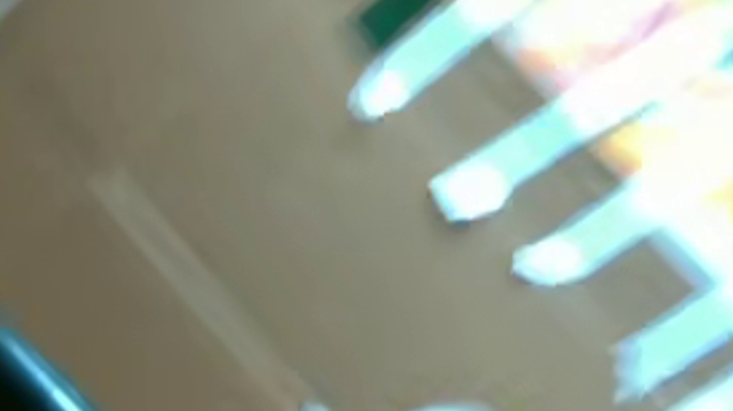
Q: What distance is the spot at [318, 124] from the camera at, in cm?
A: about 93.3 cm
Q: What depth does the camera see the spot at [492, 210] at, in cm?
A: about 94.3 cm
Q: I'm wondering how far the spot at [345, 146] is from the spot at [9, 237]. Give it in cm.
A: about 39.4 cm
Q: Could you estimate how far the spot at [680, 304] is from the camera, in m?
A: about 0.952 m
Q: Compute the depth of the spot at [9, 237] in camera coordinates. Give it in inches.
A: about 37.3 in
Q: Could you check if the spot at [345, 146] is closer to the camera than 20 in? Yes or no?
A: no
